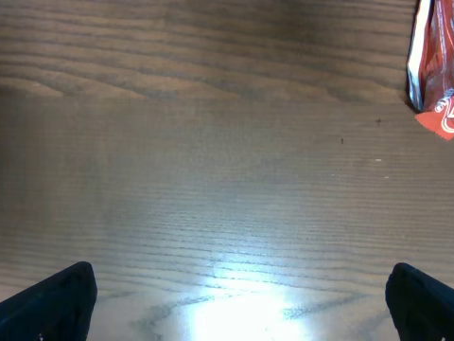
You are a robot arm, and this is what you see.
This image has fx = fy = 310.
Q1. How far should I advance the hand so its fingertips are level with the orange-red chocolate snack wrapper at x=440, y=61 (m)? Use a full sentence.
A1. The approach-axis offset between the TCP and the orange-red chocolate snack wrapper at x=440, y=61 is 0.216 m.

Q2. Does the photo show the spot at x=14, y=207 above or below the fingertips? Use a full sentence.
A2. In the photo, the spot at x=14, y=207 is above the fingertips.

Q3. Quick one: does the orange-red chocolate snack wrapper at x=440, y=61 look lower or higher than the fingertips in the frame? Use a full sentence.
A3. The orange-red chocolate snack wrapper at x=440, y=61 is higher in the frame.

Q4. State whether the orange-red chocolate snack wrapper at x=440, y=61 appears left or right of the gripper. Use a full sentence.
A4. In the photo, the orange-red chocolate snack wrapper at x=440, y=61 is found to the right of the gripper.

